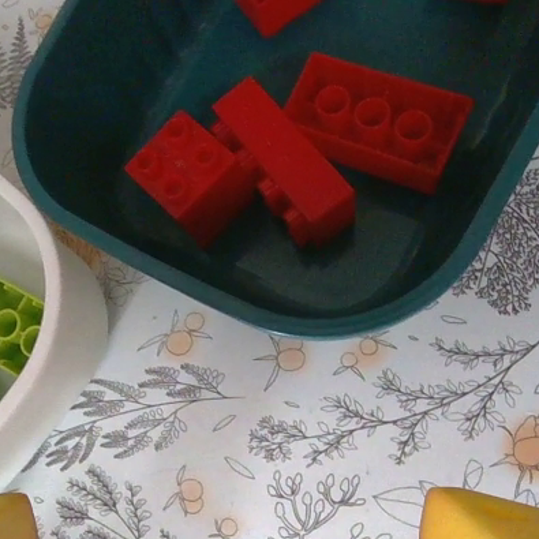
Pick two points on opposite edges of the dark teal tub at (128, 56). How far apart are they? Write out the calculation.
Real size ≈ 15.8 cm
Edges: (18, 163), (526, 163)
Apparent size = 526 - 18 = 508 px
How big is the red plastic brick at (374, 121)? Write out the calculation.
Real size ≈ 6.4 cm
Edges: (291, 95), (454, 147)
Apparent size = √((454 - 291)² + (147 - 95)²) = 171 px
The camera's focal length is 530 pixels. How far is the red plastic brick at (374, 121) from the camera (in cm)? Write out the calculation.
Depth = focal length · real size / apparent size = 530 · 6.4 / 171 = 19.8 cm
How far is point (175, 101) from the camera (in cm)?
24.3
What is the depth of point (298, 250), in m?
0.22
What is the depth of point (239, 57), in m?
0.24
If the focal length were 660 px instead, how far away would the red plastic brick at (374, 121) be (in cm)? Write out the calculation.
Depth = focal length · real size / apparent size = 660 · 6.4 / 171 = 24.7 cm
